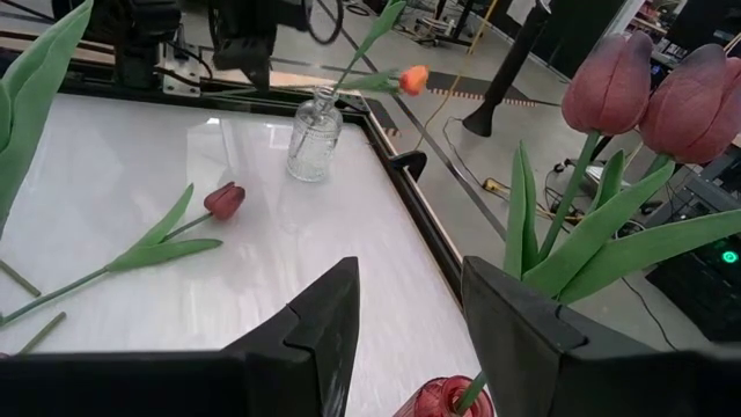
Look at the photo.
Which vertical rule-of-thirds line is the long leaf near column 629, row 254 farther from: right or left?
=> Left.
Is the statement 'the long leaf is to the left of the gripper, as the camera sees it' false or true?
=> False.
